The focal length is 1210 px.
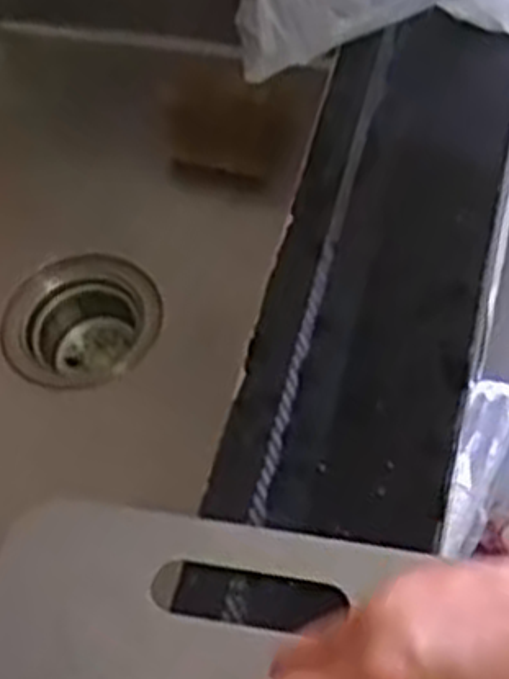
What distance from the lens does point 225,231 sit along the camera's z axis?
0.86 meters

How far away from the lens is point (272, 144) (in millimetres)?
867

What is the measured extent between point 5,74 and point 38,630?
0.57 metres

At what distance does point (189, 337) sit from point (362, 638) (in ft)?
1.66

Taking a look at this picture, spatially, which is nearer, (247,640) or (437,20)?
(247,640)

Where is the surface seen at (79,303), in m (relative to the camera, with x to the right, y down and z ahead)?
(-0.123, -0.026, 0.873)

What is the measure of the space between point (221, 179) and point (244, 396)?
0.33m

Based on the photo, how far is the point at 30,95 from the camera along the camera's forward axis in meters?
0.97

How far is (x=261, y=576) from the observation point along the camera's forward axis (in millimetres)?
541

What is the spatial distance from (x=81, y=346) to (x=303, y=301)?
306mm

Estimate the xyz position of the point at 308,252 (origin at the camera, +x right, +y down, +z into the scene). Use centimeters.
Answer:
(2.8, -4.5, 62.6)

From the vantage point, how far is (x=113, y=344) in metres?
0.89

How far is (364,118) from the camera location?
2.158ft

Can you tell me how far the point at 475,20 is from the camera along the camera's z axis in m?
0.69

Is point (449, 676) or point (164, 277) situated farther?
point (164, 277)

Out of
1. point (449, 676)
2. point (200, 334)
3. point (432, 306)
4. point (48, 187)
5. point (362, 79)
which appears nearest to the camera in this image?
point (449, 676)

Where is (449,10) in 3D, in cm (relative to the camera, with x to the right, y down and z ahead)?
(11.3, -19.1, 68.8)

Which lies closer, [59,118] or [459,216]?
[459,216]

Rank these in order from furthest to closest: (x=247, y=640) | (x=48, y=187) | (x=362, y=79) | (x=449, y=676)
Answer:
(x=48, y=187) > (x=362, y=79) > (x=247, y=640) > (x=449, y=676)

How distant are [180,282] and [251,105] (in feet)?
0.47

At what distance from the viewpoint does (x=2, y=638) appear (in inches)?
20.64

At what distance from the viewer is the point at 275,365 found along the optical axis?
596mm

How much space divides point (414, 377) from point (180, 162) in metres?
0.36
